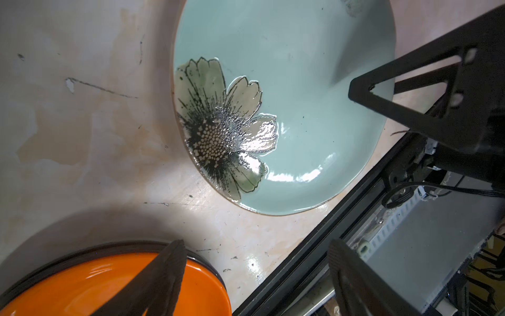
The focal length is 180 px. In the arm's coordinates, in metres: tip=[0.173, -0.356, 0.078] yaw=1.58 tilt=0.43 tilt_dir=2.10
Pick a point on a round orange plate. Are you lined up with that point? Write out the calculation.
Round orange plate: pixel (81, 284)
Going straight down, the gripper lands at: (223, 194)
Offset right in the image ≈ -0.094 m
Offset up in the image ≈ -0.027 m
Image right, in the arm's axes = (cos(yaw), sin(yaw)) = (cos(1.58), sin(1.58)) = (-0.009, 1.000)
Image up, in the arm's axes = (-sin(yaw), cos(yaw)) = (-1.000, -0.009)
Move = offset right × image right + offset up × image up = -0.094 × (-0.009, 1.000) + (-0.027) × (-1.000, -0.009) = (0.028, -0.094) m
New position = tip + move = (0.173, -0.356) + (0.028, -0.094) = (0.201, -0.450) m
Distance to move = √(0.028² + (-0.094)²) = 0.098 m
Lined up (within 0.02 m)? 0.098 ≥ 0.02, so no
